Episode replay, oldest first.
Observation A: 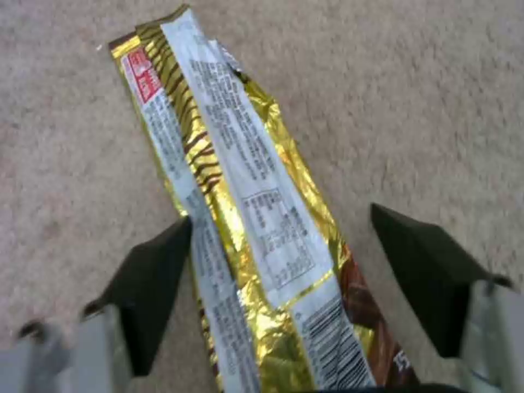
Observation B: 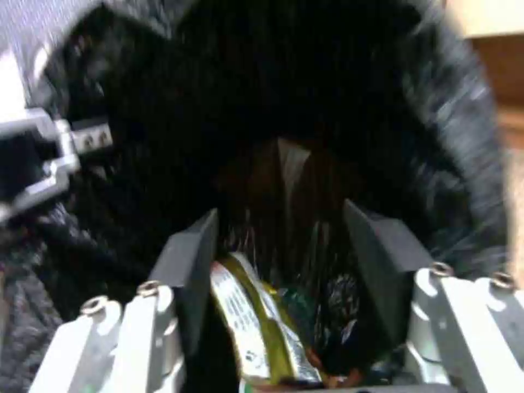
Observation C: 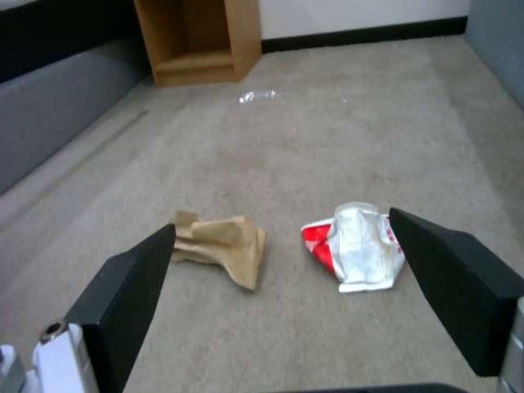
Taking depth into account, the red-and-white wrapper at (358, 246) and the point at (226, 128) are 51.2 cm apart.
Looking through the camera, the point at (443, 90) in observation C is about 72.7 cm away.
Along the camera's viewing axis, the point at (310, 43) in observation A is 15.4 cm out.
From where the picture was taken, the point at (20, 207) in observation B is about 16.7 cm away.
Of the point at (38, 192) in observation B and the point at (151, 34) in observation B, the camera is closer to the point at (38, 192) in observation B.
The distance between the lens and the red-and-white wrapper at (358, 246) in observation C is 35.4 cm.
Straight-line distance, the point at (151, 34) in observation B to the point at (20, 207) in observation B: 12.6 cm.
